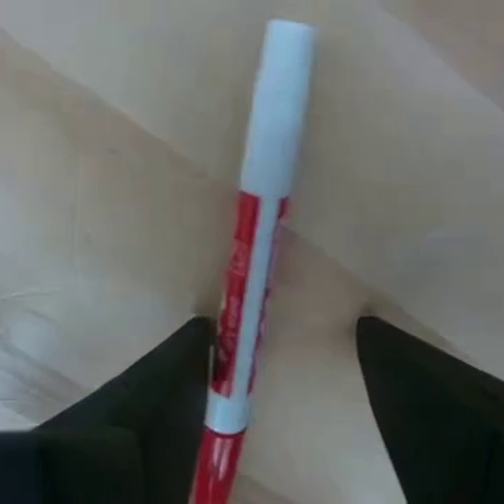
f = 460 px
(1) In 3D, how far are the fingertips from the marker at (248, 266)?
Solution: 27 millimeters.
